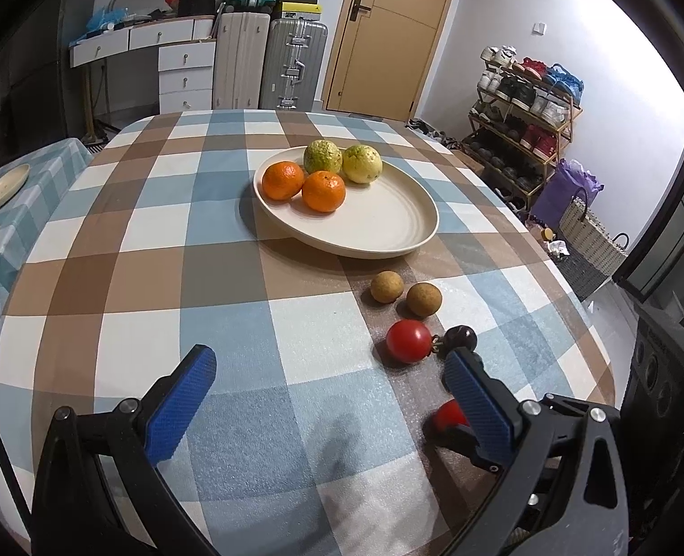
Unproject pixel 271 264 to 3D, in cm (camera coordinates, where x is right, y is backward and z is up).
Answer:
(-5.5, -21.1, 1.0)

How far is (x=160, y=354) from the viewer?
141mm

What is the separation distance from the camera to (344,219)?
0.27 m

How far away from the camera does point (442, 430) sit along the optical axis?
0.477ft

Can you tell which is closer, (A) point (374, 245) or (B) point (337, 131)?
(A) point (374, 245)

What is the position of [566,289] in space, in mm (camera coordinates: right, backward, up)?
(334, -309, -21)

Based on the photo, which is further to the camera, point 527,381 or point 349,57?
point 349,57

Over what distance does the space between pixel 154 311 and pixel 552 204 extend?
60.84 inches

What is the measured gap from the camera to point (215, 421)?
127 millimetres

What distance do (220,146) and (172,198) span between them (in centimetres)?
13.7

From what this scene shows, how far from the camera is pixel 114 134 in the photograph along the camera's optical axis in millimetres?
1146

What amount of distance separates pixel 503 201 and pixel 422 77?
4.935 ft

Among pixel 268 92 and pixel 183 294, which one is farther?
pixel 268 92

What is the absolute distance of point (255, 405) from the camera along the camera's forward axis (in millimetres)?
140

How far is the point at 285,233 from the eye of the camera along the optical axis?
0.24 meters

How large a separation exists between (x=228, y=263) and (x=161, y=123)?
0.39 m

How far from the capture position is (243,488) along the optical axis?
10.7 cm
